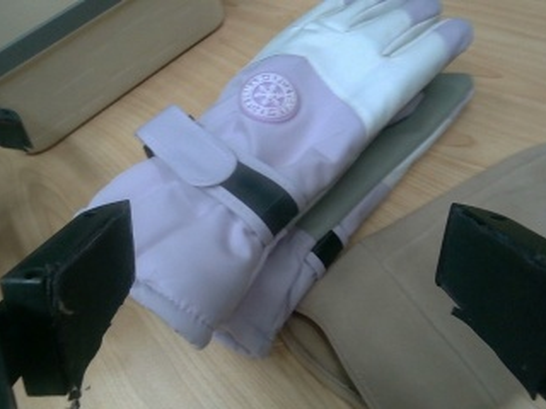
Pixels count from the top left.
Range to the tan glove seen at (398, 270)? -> Maybe 195 millimetres.
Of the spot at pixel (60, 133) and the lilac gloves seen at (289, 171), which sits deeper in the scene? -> It's the spot at pixel (60, 133).
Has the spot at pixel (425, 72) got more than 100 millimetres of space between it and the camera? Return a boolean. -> True
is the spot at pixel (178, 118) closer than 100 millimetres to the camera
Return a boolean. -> False
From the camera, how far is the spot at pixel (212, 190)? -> Depth: 156 millimetres.
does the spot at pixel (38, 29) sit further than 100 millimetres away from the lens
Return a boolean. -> True
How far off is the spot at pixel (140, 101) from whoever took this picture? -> 333 millimetres.
